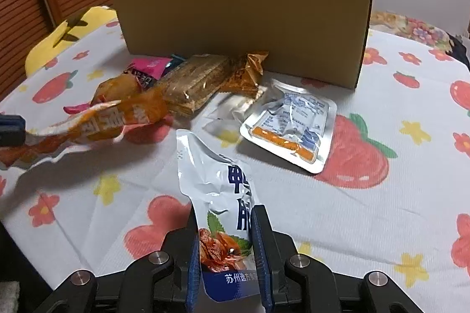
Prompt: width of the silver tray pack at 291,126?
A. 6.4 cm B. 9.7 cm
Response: A

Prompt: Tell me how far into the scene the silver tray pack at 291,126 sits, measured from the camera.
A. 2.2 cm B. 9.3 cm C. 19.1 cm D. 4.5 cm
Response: C

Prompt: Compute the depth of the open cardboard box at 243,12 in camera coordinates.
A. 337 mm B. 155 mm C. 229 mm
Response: C

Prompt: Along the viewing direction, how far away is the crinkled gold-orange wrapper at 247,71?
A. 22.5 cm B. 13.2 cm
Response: A

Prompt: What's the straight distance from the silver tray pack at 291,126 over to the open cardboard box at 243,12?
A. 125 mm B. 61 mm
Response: A

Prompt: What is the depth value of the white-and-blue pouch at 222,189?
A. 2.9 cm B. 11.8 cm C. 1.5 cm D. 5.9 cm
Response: B

